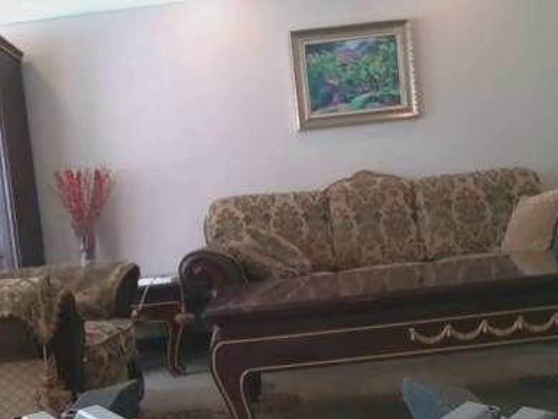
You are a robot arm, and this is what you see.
Prompt: Of the table at [460, 318] and the spot at pixel [359, 64], which is a longer way from the camera?
Response: spot at pixel [359, 64]

Prompt: Of the spot at pixel [232, 247] and the spot at pixel [379, 243], which is a longer way from the camera?
Response: spot at pixel [379, 243]

Prompt: Of the spot at pixel [441, 137] and the spot at pixel [20, 377], which is a longer way from the camera?
Response: spot at pixel [441, 137]

Prompt: how far away is the spot at pixel [29, 36] from the camera in this shot
Give it in meters. Just the number.
Response: 3.71

Prompt: So how far away from us is the spot at pixel [25, 143] in this picture? Give it in meters. Just the number.
Response: 3.56

Prompt: how far is it the spot at pixel [441, 137] to the table at [460, 318]
Give it in meters. Just the number.
Response: 2.29

